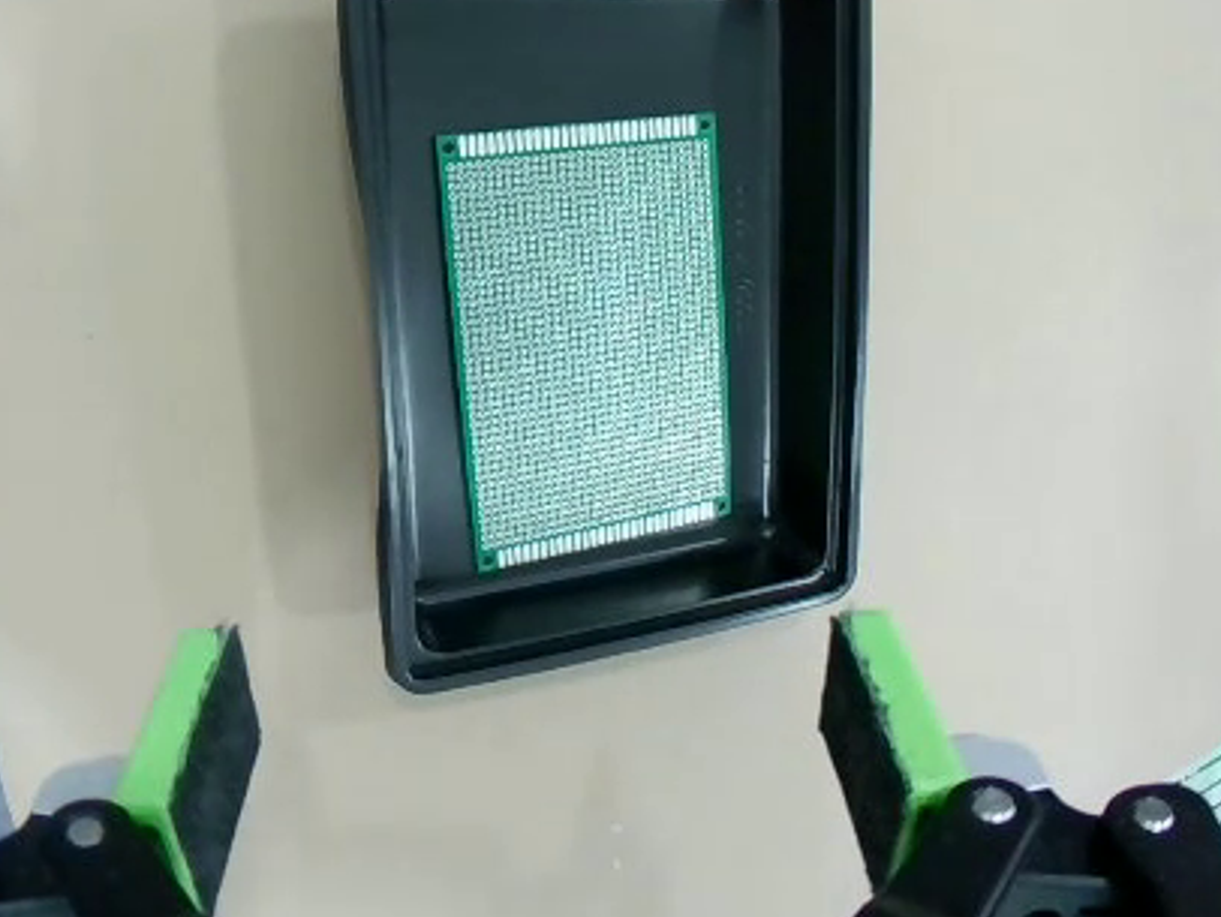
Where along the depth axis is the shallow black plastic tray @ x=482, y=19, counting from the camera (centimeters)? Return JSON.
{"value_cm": 27.0}
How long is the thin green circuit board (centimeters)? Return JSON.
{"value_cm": 12.0}
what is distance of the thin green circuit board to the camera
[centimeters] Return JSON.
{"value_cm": 28.8}
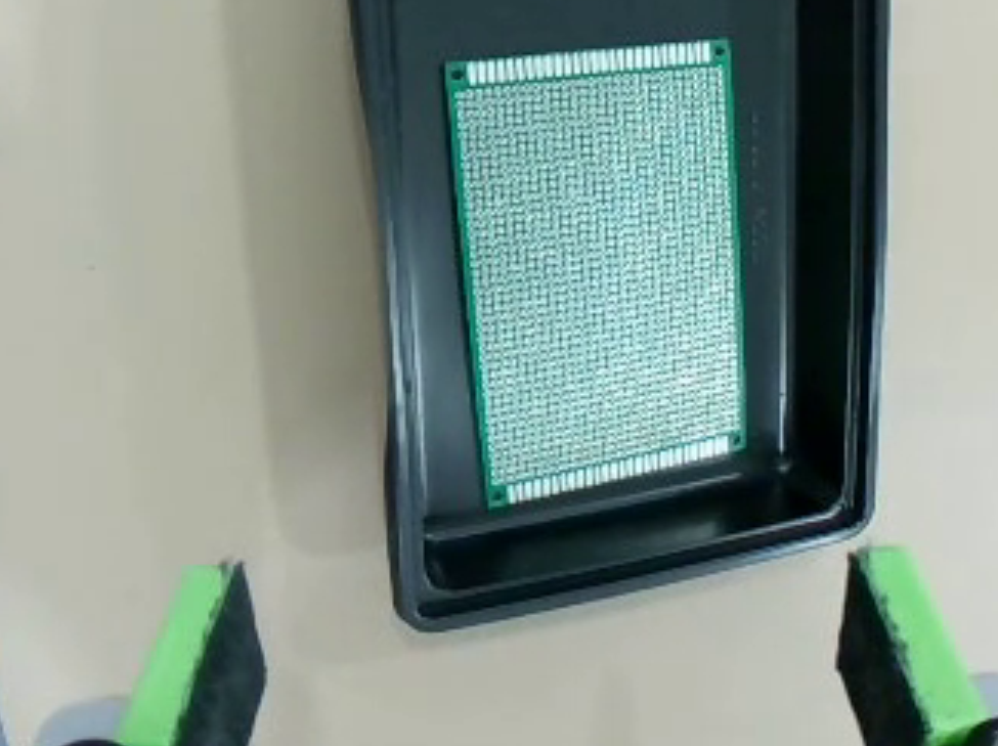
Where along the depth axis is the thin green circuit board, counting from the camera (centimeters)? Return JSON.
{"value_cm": 28.8}
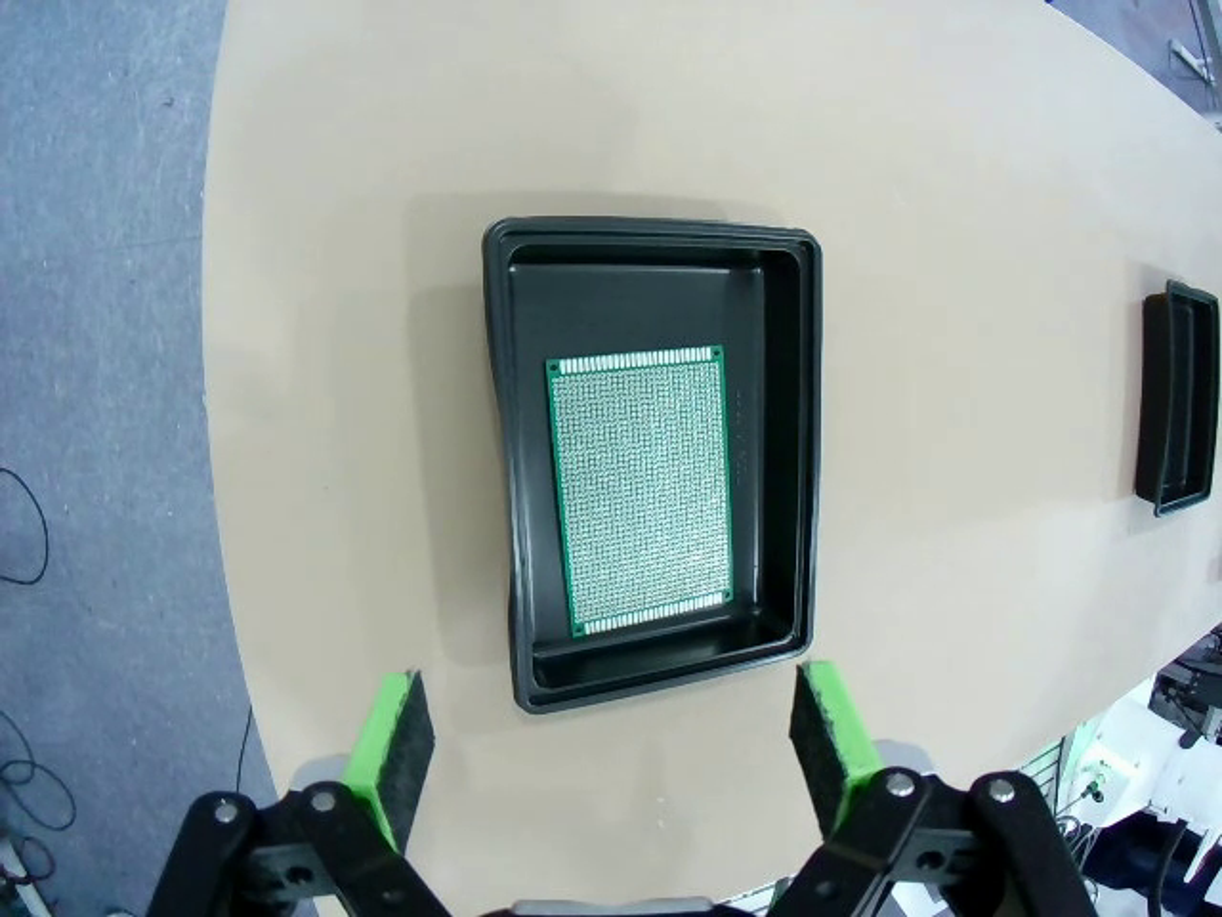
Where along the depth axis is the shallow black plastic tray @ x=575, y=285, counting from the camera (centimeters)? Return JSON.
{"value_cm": 27.0}
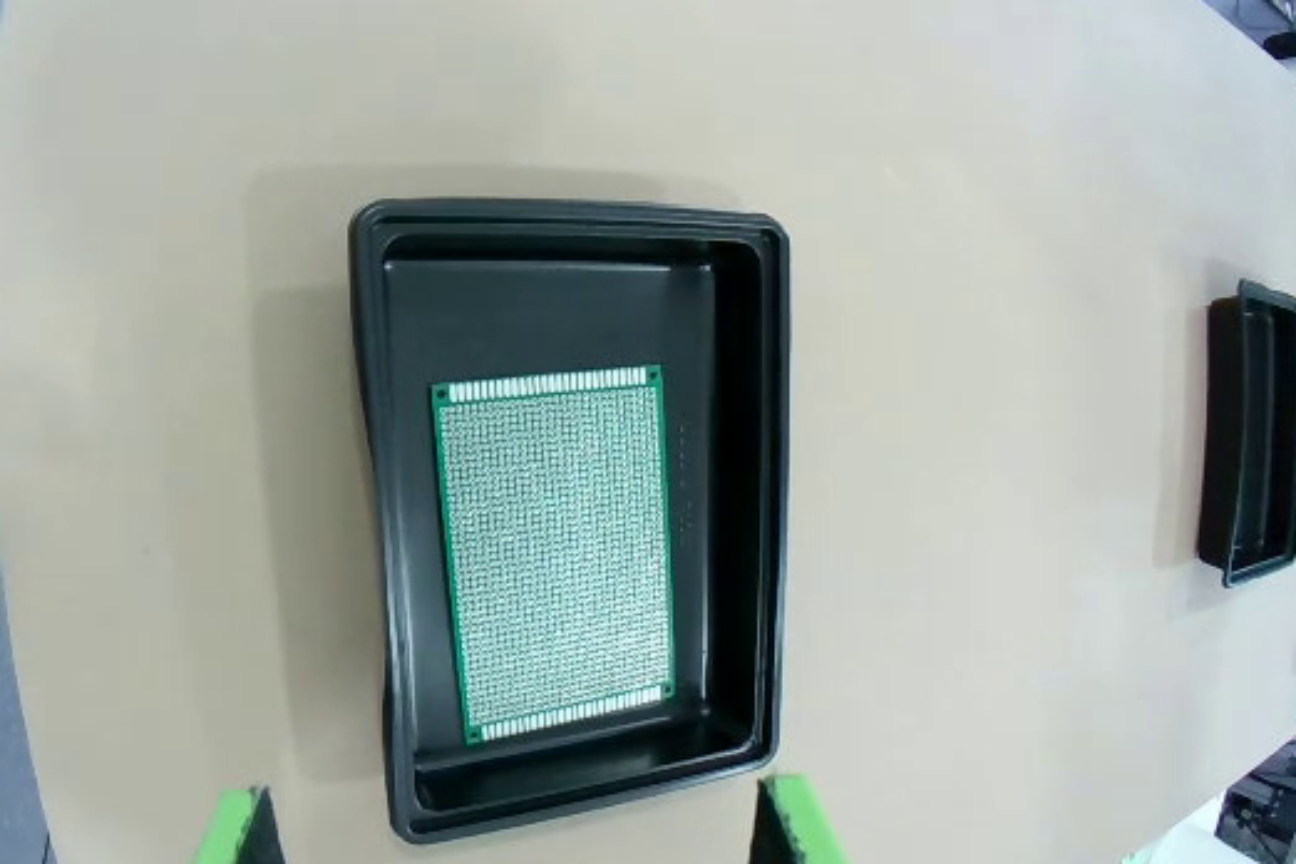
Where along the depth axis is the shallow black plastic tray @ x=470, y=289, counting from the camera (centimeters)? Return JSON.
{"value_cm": 27.0}
